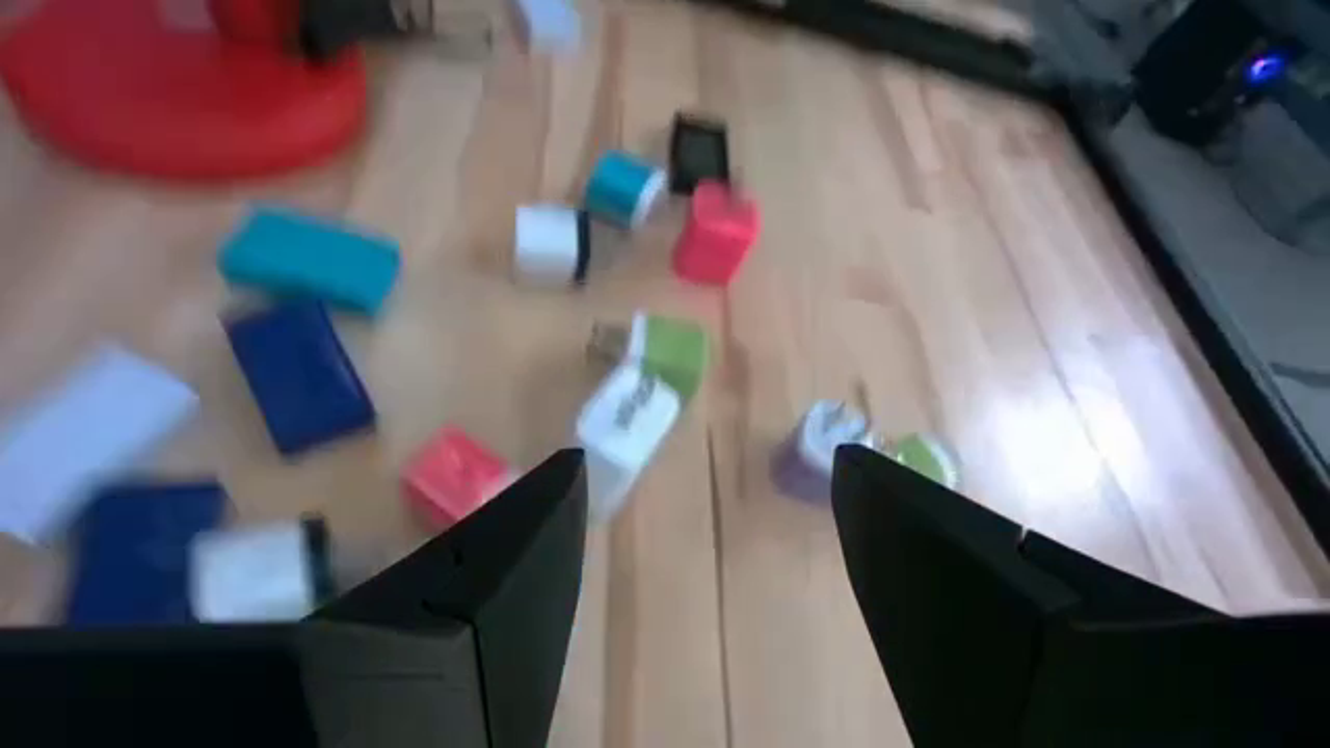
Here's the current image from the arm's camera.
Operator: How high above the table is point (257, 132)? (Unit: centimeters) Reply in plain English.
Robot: Its height is 2.3 centimetres.
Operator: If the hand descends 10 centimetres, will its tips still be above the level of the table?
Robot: yep
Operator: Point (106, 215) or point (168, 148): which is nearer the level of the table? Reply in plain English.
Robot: It's point (106, 215).
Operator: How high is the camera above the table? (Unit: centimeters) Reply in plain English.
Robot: It's 24.7 centimetres up.
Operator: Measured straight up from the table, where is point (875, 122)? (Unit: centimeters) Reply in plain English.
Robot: Its height is 0.0 centimetres.
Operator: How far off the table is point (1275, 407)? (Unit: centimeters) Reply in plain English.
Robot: It's 1.5 centimetres up.
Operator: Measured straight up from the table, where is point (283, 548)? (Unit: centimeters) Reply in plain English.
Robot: It's 2.9 centimetres up.
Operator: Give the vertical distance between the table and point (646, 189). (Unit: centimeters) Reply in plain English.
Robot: Its height is 2.9 centimetres.
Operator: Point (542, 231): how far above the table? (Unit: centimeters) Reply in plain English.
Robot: It's 2.8 centimetres up.
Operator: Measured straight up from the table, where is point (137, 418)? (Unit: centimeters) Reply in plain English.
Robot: It's 1.5 centimetres up.
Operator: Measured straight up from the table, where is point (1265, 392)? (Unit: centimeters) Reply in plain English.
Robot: Its height is 1.5 centimetres.
